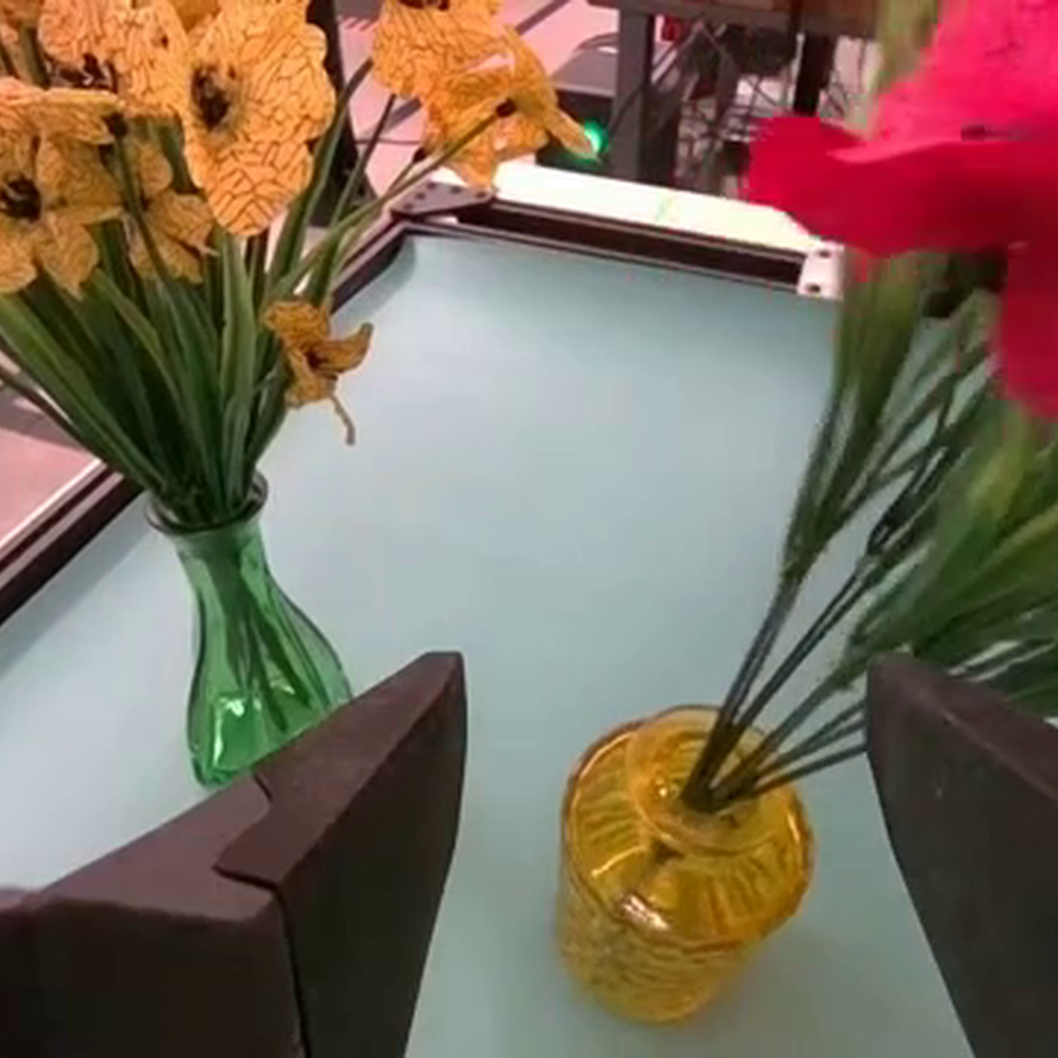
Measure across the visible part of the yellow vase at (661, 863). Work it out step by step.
Physical size ≈ 6.6 cm
Endpoints: (569, 779), (754, 948)
Size in pixels = √((754 - 569)² + (948 - 779)²) = 251 px
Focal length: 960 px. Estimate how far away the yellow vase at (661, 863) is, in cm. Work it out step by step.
Depth = focal length × physical size / size in pixels = 960 × 6.6 / 251 = 25.2 cm
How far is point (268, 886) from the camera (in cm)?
5.8
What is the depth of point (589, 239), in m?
0.690
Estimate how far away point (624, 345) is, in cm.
59.6
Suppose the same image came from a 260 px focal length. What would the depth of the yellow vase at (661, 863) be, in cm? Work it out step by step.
Depth = focal length × physical size / size in pixels = 260 × 6.6 / 251 = 6.8 cm
